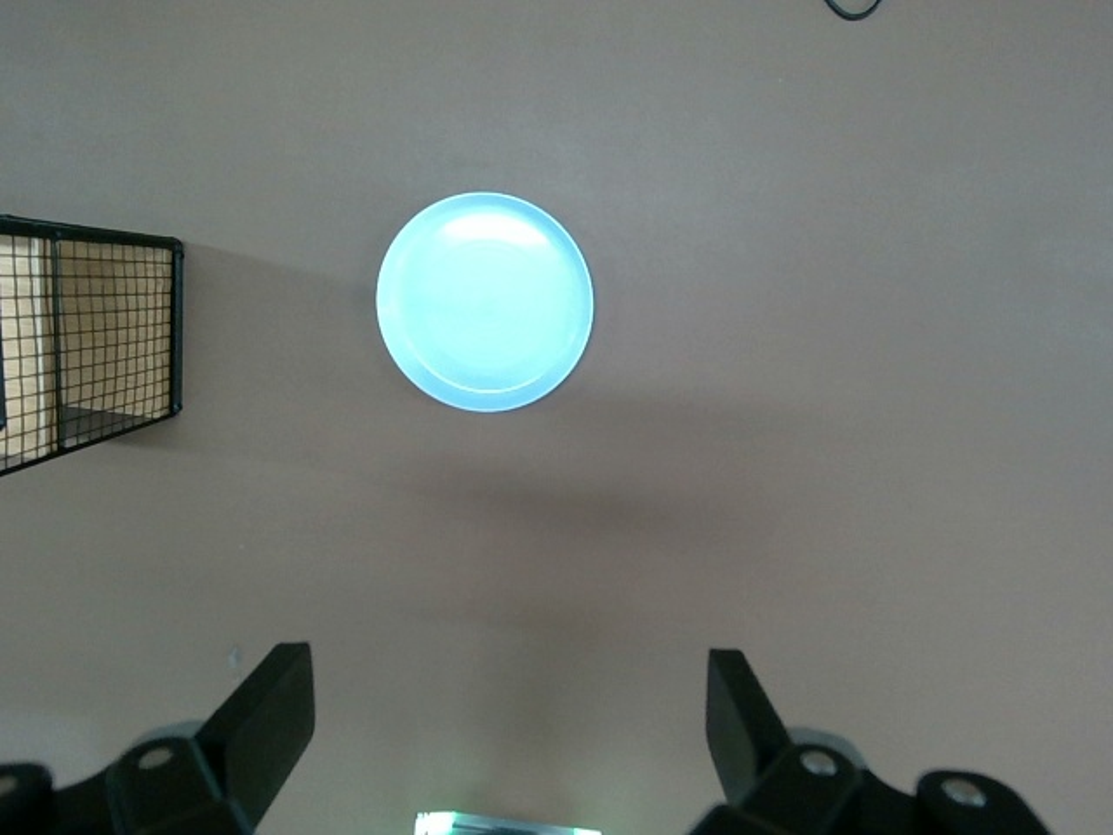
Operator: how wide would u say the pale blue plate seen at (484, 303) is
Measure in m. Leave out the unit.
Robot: 0.19
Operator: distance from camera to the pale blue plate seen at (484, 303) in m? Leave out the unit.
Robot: 0.59
